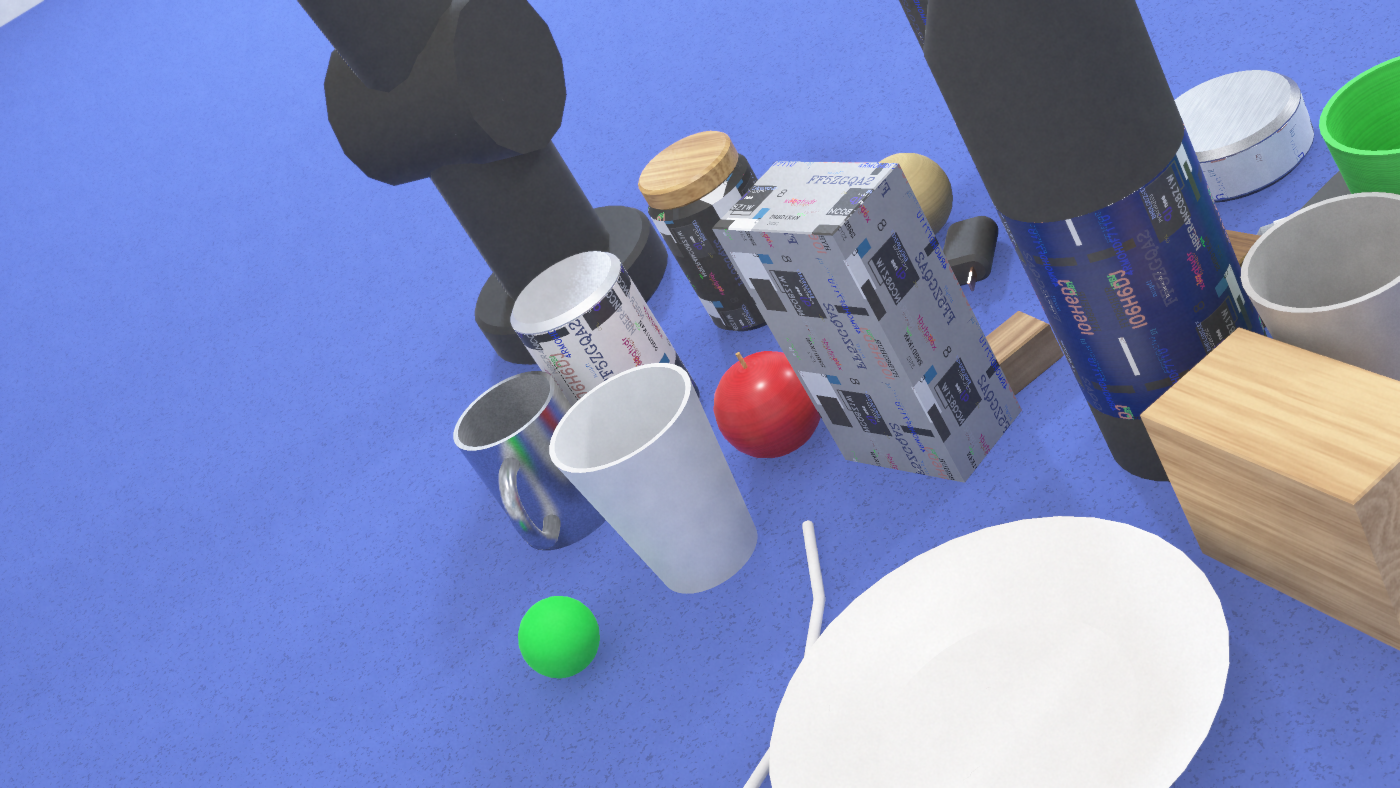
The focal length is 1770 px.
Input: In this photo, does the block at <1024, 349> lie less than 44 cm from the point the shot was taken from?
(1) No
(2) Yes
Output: 1
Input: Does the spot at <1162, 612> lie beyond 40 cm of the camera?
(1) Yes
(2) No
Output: 1
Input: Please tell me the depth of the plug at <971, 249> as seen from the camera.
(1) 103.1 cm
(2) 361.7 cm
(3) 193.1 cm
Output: 1
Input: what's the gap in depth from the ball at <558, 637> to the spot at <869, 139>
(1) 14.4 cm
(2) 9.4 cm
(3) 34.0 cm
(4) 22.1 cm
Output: 3
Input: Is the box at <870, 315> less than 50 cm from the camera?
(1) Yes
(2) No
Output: 2
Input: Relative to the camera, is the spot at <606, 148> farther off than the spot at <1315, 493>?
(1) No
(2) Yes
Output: 2
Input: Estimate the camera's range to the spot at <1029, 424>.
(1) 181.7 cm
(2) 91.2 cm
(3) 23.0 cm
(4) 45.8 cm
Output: 2
